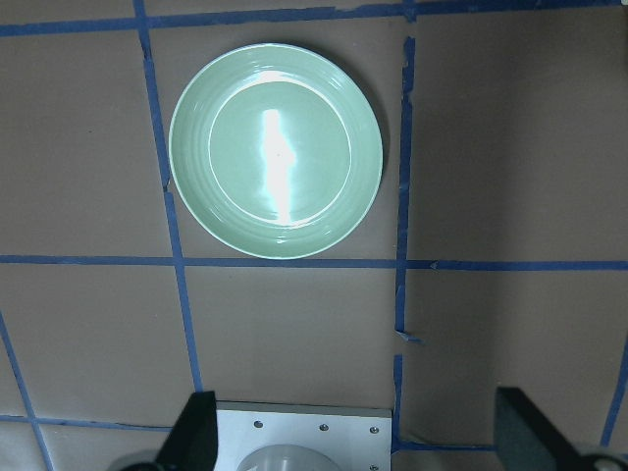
whether the point at (578,183) is farther from the viewer than the point at (256,367)
Answer yes or no. no
From the point at (522,89), how far is the point at (578,183)? No need to be exact. Tell me briefly. Straight line: 10 centimeters.
Please report the distance between the lens and the point at (384,19). No need to be exact. Tell me briefly. Depth: 39 centimeters.
Which is farther from the spot the photo was taken from, the point at (419,64) or the point at (206,272)? Tell me briefly. The point at (206,272).
What is the depth value of the point at (522,89)? No need to be exact. Tell me briefly. About 40 centimeters from the camera.
How far does the point at (206,272) sit from the point at (384,19)? No need to be exact. Answer in a sentence. They're about 31 centimeters apart.
